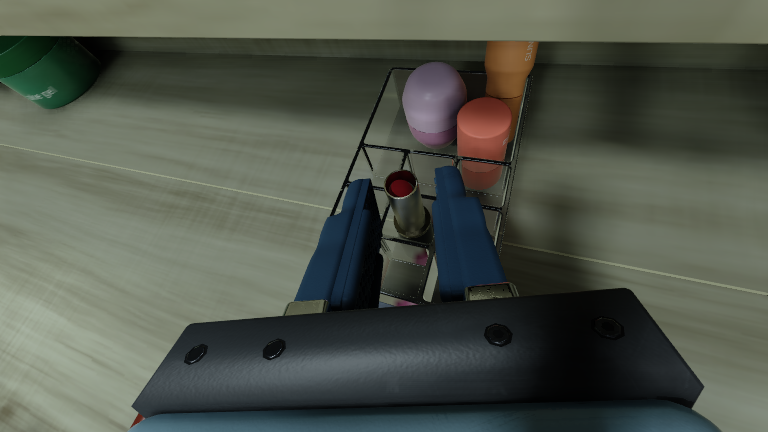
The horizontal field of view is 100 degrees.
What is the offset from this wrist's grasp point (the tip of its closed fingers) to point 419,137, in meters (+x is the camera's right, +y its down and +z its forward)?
(0.012, -0.042, 0.055)

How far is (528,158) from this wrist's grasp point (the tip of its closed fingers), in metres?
0.102

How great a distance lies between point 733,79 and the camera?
0.201 meters

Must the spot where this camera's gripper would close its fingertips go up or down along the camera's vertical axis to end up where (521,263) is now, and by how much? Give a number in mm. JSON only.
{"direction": "down", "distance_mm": 34}

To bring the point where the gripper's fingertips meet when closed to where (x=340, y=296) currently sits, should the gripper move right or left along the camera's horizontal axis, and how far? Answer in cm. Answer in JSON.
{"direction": "left", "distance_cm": 2.3}

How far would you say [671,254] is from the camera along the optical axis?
0.546ft

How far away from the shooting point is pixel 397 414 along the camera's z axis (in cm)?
5.0

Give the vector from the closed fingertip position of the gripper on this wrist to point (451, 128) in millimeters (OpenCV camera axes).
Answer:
(30, -45, 43)

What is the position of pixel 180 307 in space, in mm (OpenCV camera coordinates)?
(-134, 60, 214)

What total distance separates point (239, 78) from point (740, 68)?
14.80 inches

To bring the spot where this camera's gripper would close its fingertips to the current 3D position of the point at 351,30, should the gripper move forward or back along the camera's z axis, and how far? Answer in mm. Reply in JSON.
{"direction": "back", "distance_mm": 64}

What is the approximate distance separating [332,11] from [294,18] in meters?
0.013

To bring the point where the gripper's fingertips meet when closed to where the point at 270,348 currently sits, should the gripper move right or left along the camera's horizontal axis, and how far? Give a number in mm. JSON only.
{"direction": "left", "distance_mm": 34}

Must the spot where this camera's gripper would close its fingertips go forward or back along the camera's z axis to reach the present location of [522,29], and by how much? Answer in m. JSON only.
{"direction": "back", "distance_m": 0.078}

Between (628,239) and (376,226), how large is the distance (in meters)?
0.137

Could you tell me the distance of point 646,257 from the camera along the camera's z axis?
16.8 cm

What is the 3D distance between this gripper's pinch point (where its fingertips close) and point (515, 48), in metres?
0.095

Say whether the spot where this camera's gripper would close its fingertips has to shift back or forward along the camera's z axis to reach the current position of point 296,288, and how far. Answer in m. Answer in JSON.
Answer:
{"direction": "forward", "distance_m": 0.049}

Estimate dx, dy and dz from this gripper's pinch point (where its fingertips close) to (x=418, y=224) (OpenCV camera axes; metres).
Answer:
(0.006, 0.012, 0.006)

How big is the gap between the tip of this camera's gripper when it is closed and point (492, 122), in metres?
0.059
